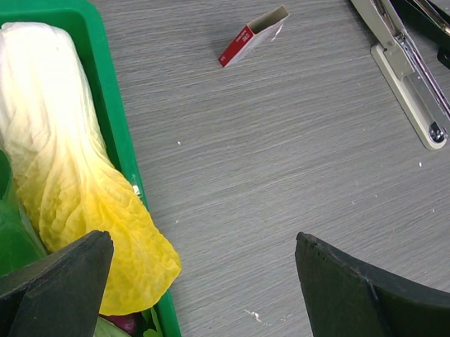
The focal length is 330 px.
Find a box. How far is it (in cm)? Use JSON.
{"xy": [261, 28], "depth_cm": 26.2}
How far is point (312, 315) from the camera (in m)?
0.125
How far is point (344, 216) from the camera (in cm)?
36.4
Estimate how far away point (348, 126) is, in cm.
36.6
